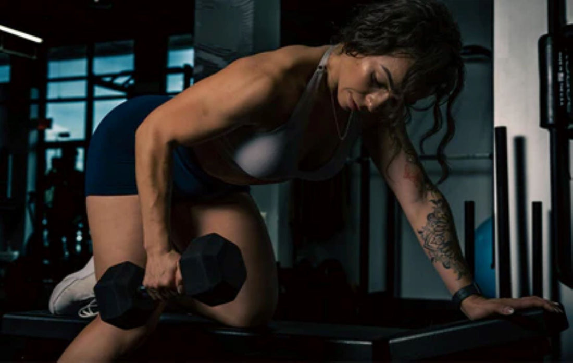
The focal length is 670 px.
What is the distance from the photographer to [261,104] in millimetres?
1251

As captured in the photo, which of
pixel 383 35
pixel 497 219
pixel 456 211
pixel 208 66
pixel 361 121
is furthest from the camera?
pixel 456 211

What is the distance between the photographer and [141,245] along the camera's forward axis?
1534mm

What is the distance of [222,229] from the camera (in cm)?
168

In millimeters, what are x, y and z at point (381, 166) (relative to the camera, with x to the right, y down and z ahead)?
(229, -37, 1617)

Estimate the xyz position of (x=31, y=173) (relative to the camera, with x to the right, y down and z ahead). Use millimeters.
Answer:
(-3413, -101, 8945)

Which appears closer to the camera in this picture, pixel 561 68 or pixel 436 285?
pixel 561 68

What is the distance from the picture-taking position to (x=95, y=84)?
8211 millimetres

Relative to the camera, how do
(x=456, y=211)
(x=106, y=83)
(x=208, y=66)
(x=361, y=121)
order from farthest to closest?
(x=106, y=83) → (x=456, y=211) → (x=208, y=66) → (x=361, y=121)

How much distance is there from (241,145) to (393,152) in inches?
15.5

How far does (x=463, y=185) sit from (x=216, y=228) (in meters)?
3.73

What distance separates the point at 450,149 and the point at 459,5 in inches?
46.8

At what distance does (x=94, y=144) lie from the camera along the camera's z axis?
1.64 meters

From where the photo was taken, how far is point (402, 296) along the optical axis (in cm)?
527

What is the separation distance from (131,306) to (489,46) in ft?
14.9

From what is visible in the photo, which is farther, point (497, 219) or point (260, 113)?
point (497, 219)

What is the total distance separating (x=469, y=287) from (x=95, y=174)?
90cm

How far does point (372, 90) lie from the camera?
4.05 feet

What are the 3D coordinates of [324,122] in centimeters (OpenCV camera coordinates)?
(8, -13, 146)

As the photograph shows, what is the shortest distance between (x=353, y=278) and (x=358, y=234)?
0.38m

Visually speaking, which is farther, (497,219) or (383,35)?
(497,219)

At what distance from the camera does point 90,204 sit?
1578mm

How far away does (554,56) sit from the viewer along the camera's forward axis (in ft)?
5.69
